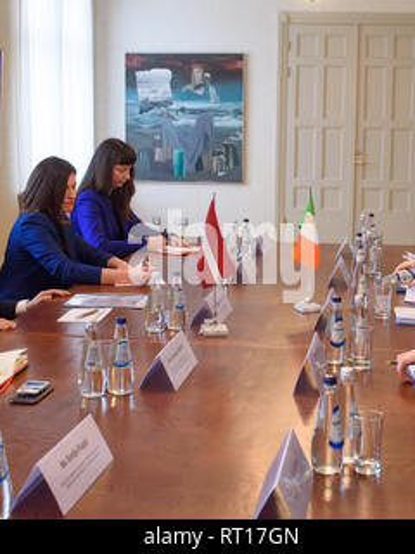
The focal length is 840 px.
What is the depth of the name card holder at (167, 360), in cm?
216.4
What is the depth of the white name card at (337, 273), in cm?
374.2
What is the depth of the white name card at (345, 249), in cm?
471.9
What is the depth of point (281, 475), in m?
1.39
